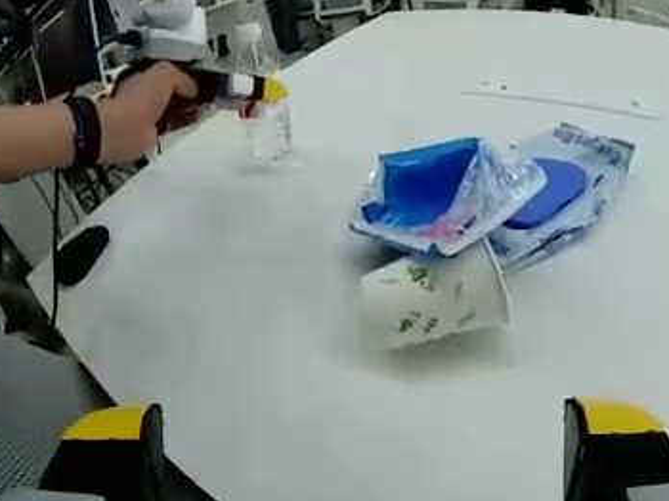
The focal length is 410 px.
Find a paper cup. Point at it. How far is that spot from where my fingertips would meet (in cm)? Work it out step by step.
Where the fingertips would meet: pixel (394, 400), depth ≈ 12.8 cm
Paper cup: pixel (419, 301), depth ≈ 23.0 cm
Ahead = object depth - fingertip depth = 23.0 - 12.8 = 10.2 cm
Right of the fingertips ≈ 2.3 cm
Down from the fingertips ≈ -1.7 cm
Straight-line distance = sqrt(ahead^2 + right^2 + down^2) = sqrt(10.2^2 + 2.3^2 + (-1.7)^2) = 10.6 cm
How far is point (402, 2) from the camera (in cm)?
289.7
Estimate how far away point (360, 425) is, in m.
0.227
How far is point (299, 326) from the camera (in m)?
0.298
